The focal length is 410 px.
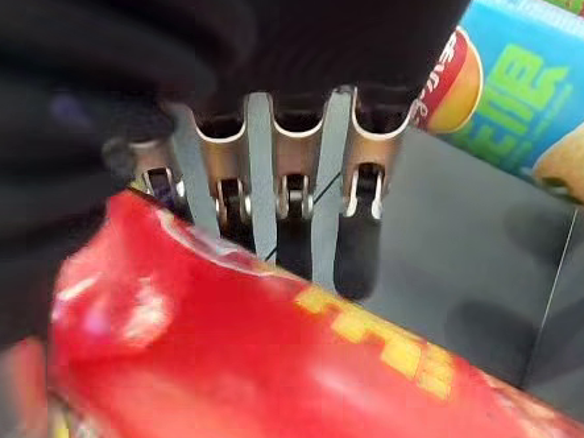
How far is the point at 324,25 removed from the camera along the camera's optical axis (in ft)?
0.227

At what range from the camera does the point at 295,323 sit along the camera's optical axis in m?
0.091

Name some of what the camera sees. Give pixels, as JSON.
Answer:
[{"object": "red snack pack", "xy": [359, 412]}, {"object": "blue chip tube", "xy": [558, 120]}]

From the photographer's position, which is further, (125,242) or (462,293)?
(462,293)

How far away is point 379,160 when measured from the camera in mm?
117

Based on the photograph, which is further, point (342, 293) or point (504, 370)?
point (504, 370)

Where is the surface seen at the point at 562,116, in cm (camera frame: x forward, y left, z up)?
(18.8, -11.2, 4.2)

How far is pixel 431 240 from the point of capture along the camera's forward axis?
383 mm

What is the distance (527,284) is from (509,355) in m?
0.076

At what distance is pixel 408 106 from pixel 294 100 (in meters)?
0.026

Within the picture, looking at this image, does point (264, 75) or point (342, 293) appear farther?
point (342, 293)

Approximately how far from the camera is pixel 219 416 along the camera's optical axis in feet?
0.250

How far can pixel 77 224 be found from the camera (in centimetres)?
6.3

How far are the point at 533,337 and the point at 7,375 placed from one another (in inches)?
14.67

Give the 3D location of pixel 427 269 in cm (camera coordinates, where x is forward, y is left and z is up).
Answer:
(36.3, -11.5, -4.4)

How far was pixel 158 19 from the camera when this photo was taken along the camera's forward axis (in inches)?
2.07

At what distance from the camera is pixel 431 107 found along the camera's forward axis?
0.210m

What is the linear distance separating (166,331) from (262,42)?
59 millimetres
